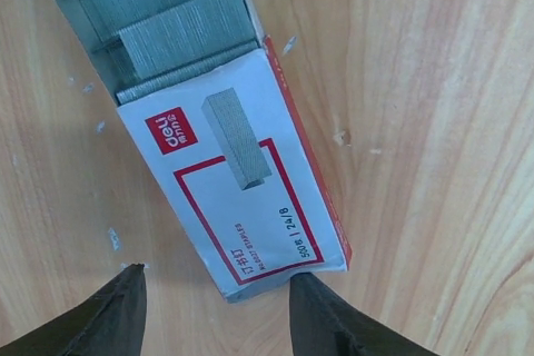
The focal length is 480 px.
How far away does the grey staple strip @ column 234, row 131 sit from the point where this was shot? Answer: Roughly 11.4cm.
